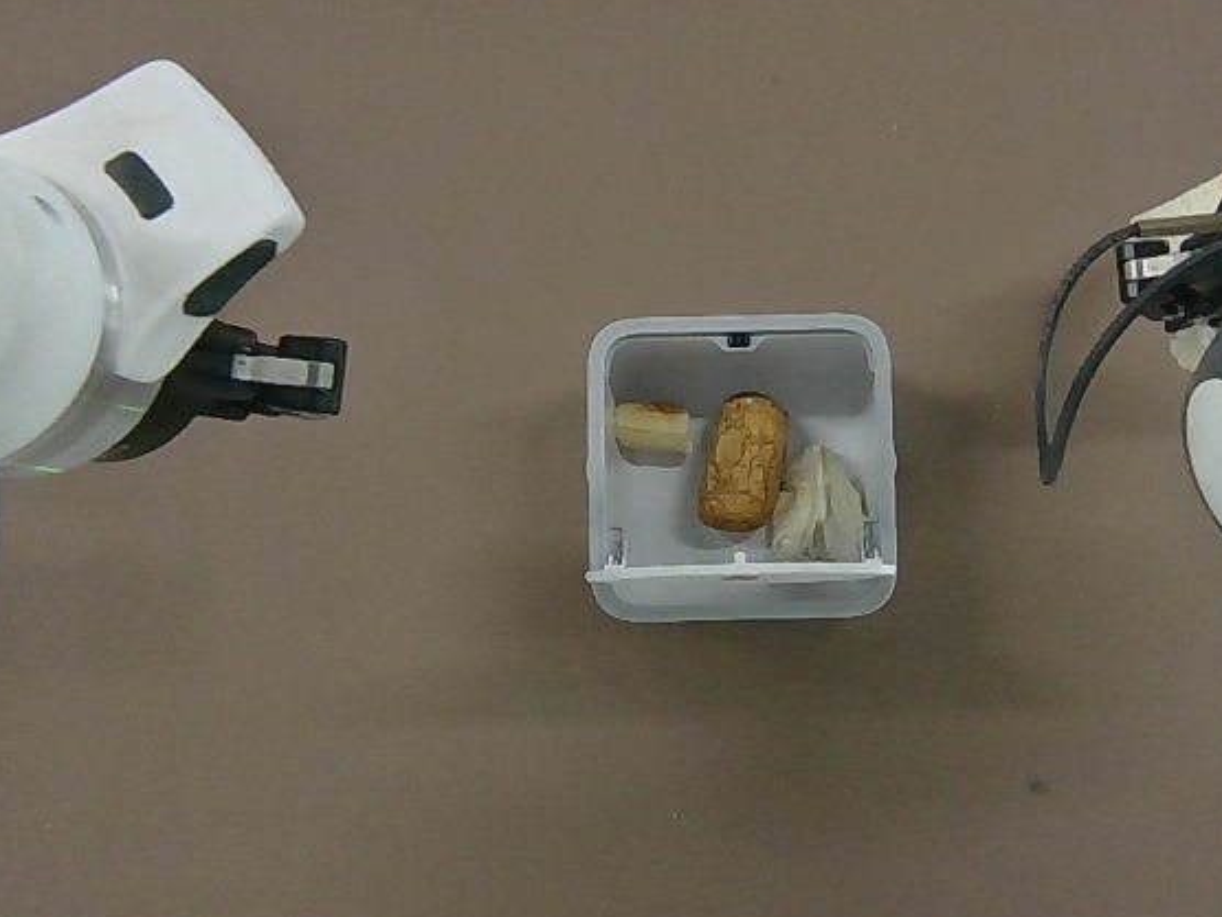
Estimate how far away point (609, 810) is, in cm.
83.5
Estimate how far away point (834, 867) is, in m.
0.830
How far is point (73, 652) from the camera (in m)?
0.835
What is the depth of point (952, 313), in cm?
86.3
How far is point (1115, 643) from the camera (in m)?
0.842
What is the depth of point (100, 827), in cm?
82.0
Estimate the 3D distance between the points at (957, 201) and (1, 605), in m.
0.616
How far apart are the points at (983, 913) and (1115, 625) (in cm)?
17.4
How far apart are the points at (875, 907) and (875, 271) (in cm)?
35.4
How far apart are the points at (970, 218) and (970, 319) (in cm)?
5.9
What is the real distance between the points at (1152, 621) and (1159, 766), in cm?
8.1
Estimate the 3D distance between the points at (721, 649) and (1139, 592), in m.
0.236
